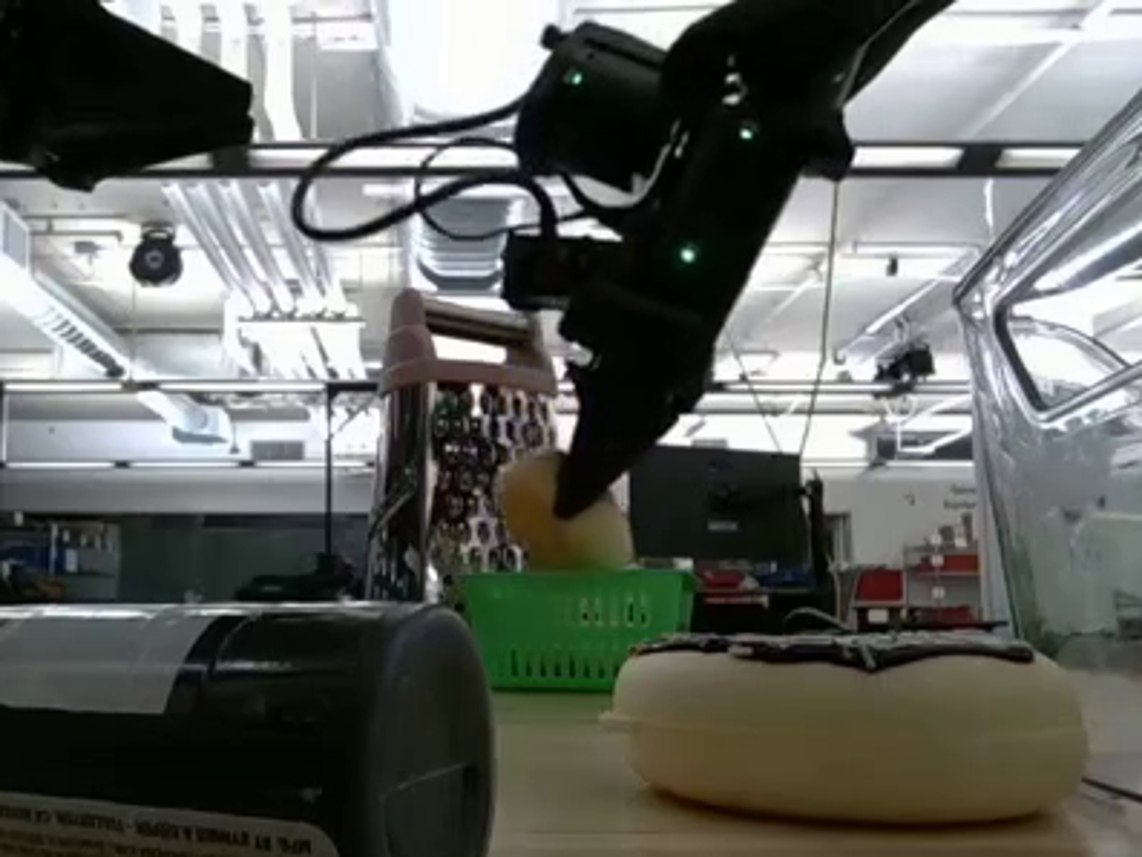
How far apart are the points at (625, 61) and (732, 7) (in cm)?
5.2
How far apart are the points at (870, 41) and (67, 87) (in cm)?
34.3
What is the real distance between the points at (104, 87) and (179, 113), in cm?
2.6
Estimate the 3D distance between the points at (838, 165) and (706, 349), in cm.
14.2
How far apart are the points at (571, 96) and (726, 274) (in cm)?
11.2
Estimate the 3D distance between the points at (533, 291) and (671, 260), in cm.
6.5
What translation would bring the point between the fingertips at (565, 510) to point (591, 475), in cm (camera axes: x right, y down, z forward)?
1.1, -1.7, -1.5
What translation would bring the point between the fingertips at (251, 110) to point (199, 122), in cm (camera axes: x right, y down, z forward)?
-2.6, -0.4, 2.1
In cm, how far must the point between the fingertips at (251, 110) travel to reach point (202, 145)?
3.4
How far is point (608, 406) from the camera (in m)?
0.454
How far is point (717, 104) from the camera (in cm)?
42.9
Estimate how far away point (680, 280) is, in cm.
43.0
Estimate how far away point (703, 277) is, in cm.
43.0
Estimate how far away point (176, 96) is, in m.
0.343
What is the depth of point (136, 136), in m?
0.402
